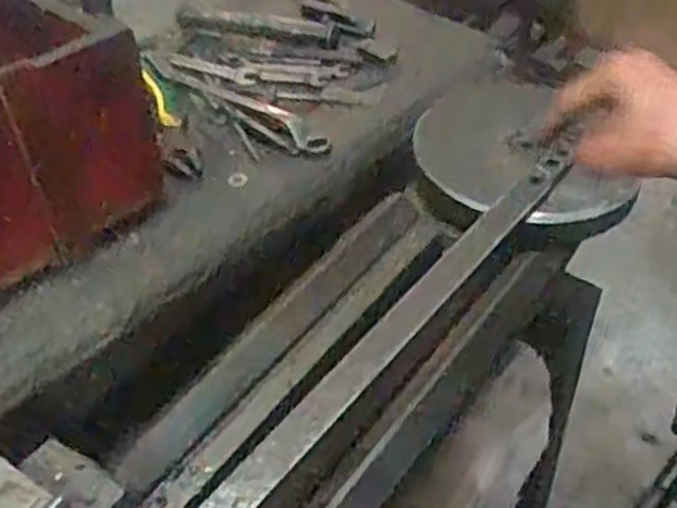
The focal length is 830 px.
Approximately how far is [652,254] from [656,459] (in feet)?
1.320

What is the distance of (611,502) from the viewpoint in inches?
54.46

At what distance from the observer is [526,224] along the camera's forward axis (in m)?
0.620

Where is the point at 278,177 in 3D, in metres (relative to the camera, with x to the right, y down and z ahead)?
(-0.054, -0.069, 0.753)

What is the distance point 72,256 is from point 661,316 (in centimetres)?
130.3

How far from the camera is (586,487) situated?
140.4cm

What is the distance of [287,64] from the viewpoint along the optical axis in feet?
2.859

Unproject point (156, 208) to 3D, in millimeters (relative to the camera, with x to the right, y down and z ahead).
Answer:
(-151, -38, 702)

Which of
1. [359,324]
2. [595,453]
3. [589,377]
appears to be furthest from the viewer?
[589,377]

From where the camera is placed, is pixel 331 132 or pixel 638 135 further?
pixel 331 132

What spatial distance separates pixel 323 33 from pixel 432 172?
285 millimetres

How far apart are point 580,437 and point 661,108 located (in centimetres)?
110.7

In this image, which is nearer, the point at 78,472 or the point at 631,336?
the point at 78,472

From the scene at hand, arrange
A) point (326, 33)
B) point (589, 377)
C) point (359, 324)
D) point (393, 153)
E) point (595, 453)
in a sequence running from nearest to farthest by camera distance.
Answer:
point (359, 324) < point (393, 153) < point (326, 33) < point (595, 453) < point (589, 377)

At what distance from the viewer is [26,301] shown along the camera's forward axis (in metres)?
0.618

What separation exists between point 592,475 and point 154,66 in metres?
1.012

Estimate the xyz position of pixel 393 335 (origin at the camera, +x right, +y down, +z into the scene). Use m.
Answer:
(0.036, 0.053, 0.538)

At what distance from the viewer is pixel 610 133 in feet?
1.617

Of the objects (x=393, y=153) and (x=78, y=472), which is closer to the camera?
(x=78, y=472)

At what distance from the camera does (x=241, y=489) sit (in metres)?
0.462

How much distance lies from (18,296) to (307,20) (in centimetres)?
47.7

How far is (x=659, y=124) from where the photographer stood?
487 millimetres

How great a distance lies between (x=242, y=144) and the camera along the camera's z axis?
76.9cm
